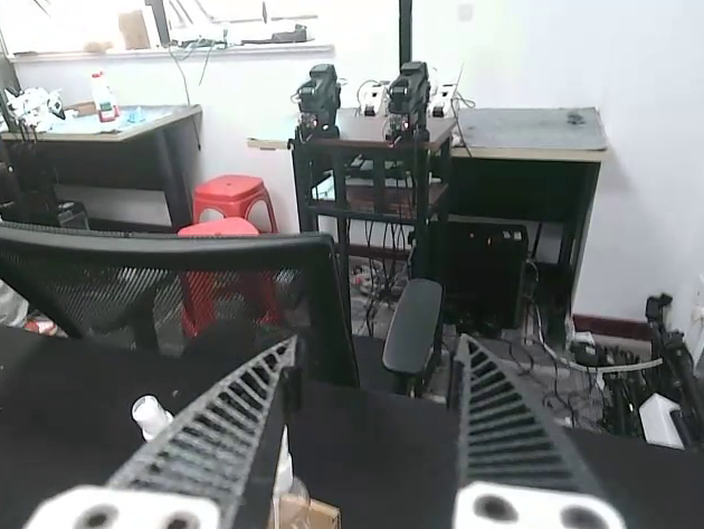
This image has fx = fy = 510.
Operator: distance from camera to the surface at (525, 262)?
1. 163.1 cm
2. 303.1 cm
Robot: 1.
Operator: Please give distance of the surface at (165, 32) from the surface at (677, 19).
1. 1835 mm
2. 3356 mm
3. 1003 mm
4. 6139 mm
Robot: 1.
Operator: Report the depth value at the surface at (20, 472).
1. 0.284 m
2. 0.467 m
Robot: 2.
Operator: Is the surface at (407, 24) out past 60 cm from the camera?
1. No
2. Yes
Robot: 2.
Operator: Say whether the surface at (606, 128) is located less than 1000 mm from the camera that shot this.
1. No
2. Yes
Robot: 1.
